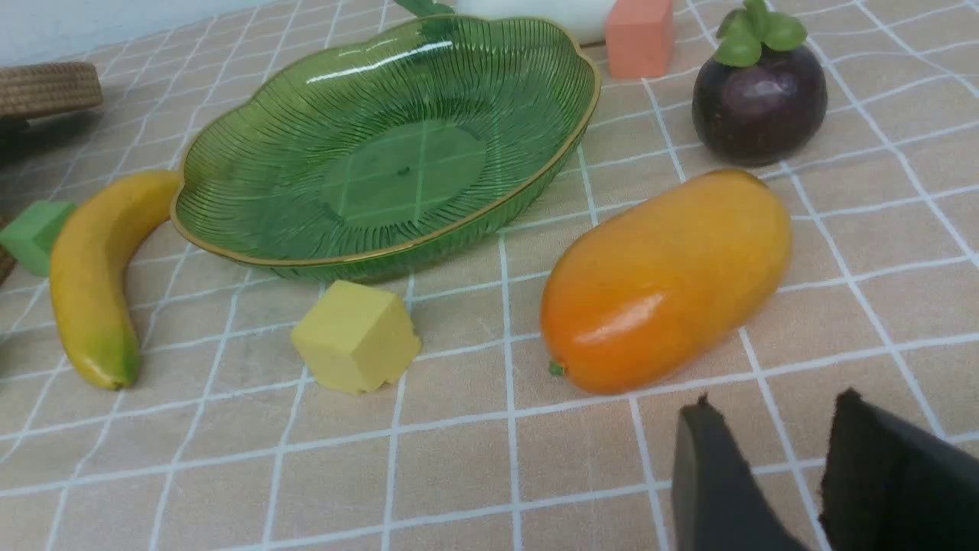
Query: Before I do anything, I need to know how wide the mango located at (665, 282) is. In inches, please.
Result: About 2.5 in.
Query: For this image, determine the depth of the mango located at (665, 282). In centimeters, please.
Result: 24.2 cm.
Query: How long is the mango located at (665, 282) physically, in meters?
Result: Best guess, 0.108 m.
